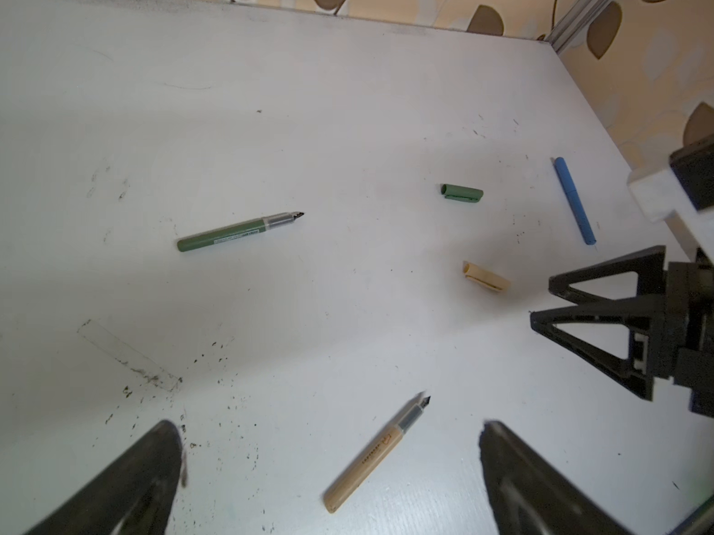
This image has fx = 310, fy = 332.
Would you say the point at (333, 419) or the point at (521, 201) is farther from the camera?
the point at (521, 201)
Would you say the green cap located at (461, 191) or the tan pen located at (375, 454) is farther from the camera?
the green cap
Would you say the point at (537, 100) or the point at (147, 395) is farther from the camera?
the point at (537, 100)
Would you say the point at (61, 414) or the point at (609, 442) is farther from the camera?
the point at (609, 442)
